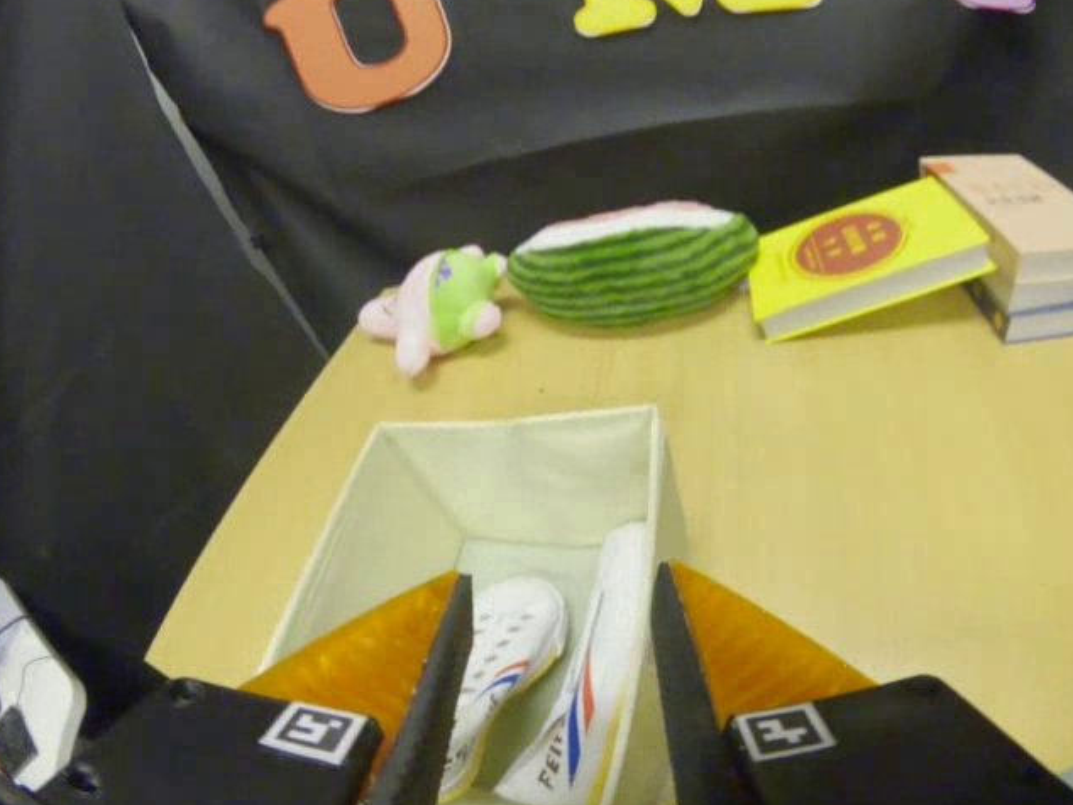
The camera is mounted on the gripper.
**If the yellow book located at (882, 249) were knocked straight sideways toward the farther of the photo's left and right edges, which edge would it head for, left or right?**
left

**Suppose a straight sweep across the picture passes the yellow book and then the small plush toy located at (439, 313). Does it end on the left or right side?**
left

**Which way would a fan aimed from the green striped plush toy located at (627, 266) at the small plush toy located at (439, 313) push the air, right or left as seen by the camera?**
left

